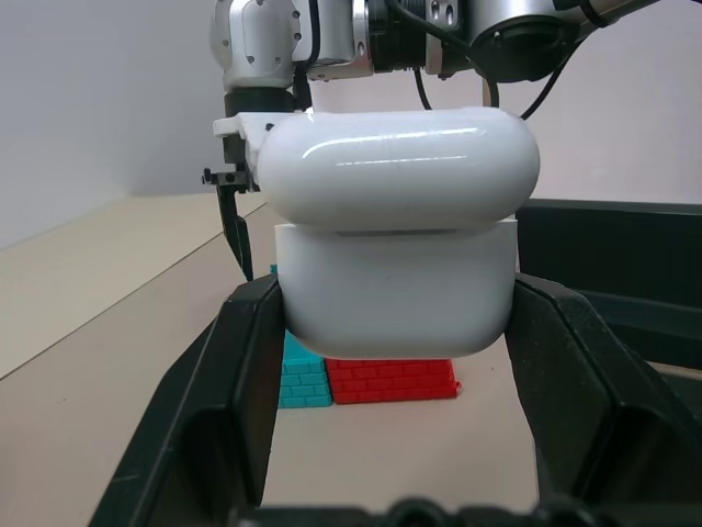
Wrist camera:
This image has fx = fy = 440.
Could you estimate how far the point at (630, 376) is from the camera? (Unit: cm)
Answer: 6.1
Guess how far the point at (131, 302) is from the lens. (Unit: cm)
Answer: 41.5
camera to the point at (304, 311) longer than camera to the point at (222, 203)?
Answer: Nope.
